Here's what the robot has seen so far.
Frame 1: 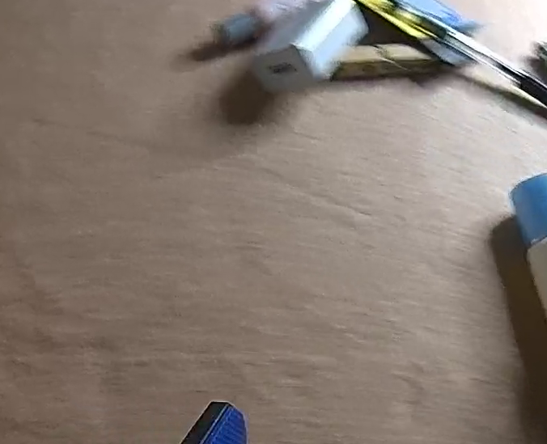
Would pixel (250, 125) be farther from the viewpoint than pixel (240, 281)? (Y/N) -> Y
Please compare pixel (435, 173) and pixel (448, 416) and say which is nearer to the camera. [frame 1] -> pixel (448, 416)
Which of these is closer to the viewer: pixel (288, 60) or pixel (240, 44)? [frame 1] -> pixel (288, 60)
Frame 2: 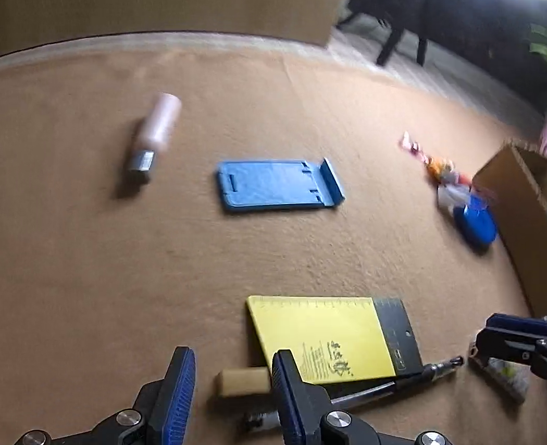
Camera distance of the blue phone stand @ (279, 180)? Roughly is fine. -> 21 cm
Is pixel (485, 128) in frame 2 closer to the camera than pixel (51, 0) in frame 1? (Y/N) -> N
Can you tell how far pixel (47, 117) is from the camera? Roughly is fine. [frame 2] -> 19 cm
